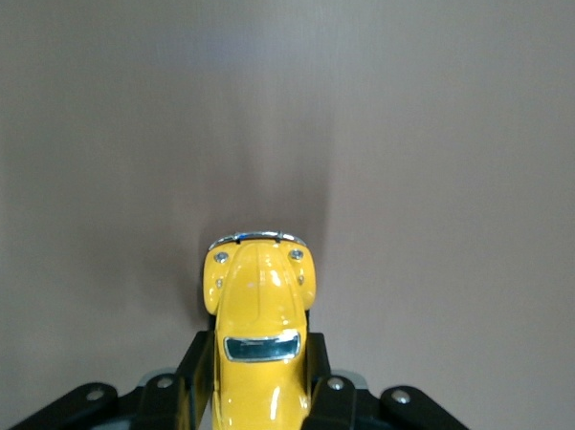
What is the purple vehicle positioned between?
The vehicle is yellow; it is between black gripper jaws.
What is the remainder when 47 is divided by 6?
The remainder is 5.
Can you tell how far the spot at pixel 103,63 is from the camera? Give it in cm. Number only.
13.6
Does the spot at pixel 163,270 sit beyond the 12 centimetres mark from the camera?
Yes.
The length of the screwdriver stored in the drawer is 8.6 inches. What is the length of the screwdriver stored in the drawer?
The screwdriver stored in the drawer is 8.6 inches long.
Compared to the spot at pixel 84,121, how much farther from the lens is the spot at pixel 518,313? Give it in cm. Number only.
4.2
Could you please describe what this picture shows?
A shiny yellow toy car is positioned between the black jaws of a gripper, against a plain grey surface.
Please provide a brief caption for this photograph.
Toy car held by a black gripper
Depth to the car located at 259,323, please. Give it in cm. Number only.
13.3
